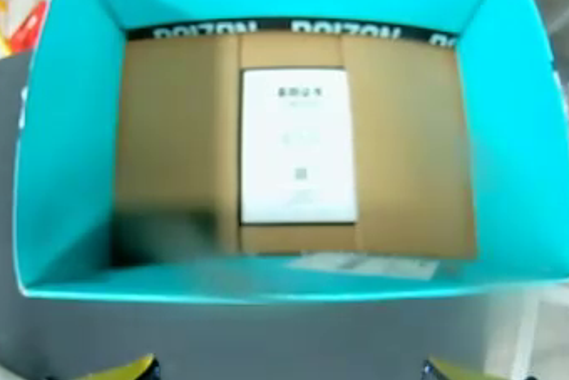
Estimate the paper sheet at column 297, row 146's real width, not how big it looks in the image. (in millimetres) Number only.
112

